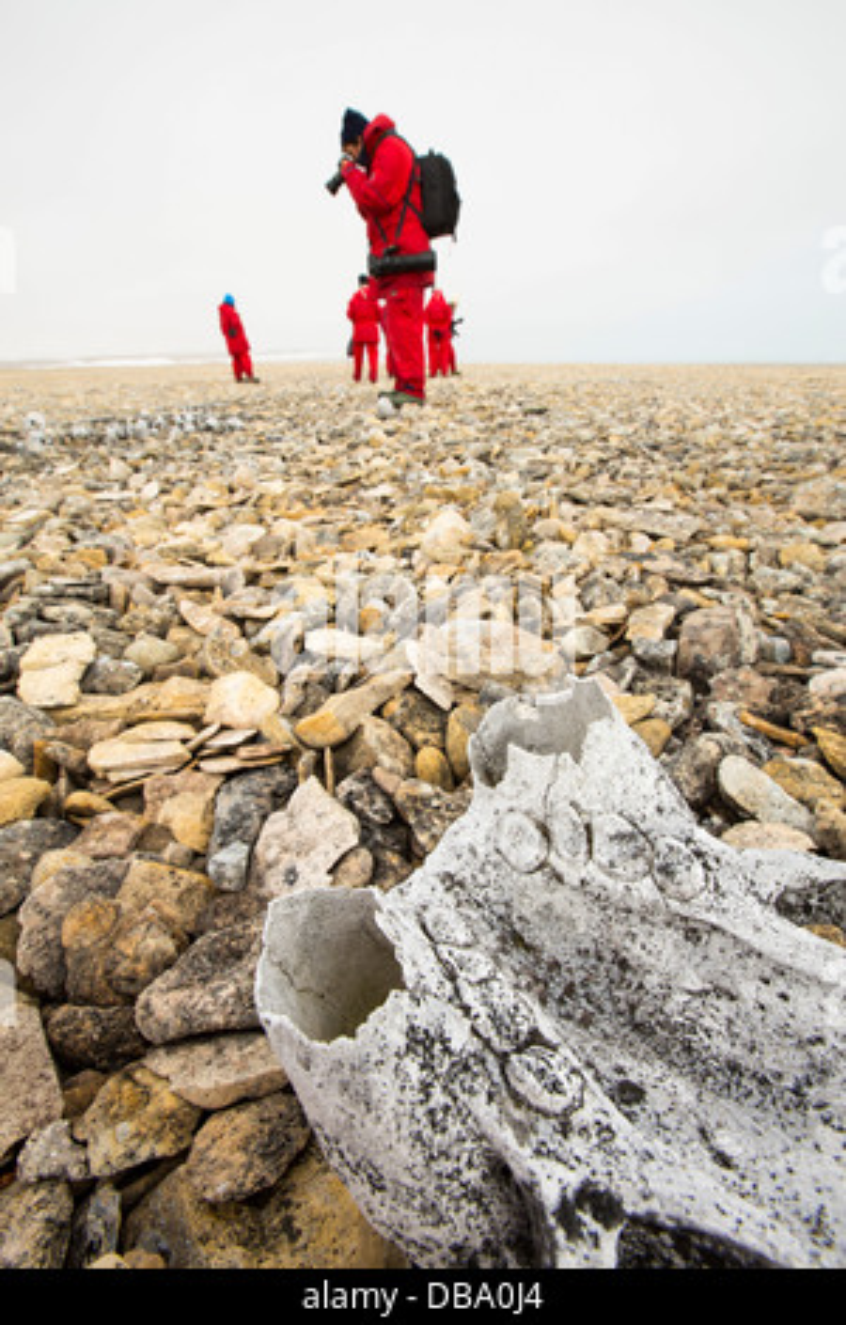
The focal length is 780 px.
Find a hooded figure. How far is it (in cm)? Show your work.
Position in the image: (393, 232)
Edges: (373, 119), (418, 404)
Size in pixels = √((418 - 373)² + (404 - 119)²) = 289 px
Actual size ≈ 164.0 cm
Depth = focal length · actual size / size in pixels = 780 · 164.0 / 289 = 442.6 cm
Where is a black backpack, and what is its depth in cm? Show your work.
Position in the image: (432, 193)
Edges: (393, 131), (441, 235)
Size in pixels = √((441 - 393)² + (235 - 131)²) = 115 px
Actual size ≈ 65.5 cm
Depth = focal length · actual size / size in pixels = 780 · 65.5 / 115 = 444.3 cm
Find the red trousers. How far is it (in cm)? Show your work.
Position in the image: (404, 336)
Edges: (401, 286), (410, 393)
Size in pixels = √((410 - 401)² + (393 - 286)²) = 107 px
Actual size ≈ 66.0 cm
Depth = focal length · actual size / size in pixels = 780 · 66.0 / 107 = 481.1 cm
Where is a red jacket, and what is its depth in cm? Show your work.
Position in the image: (390, 195)
Edges: (373, 119), (410, 283)
Size in pixels = √((410 - 373)² + (283 - 119)²) = 168 px
Actual size ≈ 93.2 cm
Depth = focal length · actual size / size in pixels = 780 · 93.2 / 168 = 432.7 cm
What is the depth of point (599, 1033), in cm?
136.8
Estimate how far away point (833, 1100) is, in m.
1.288
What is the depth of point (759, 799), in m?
1.719
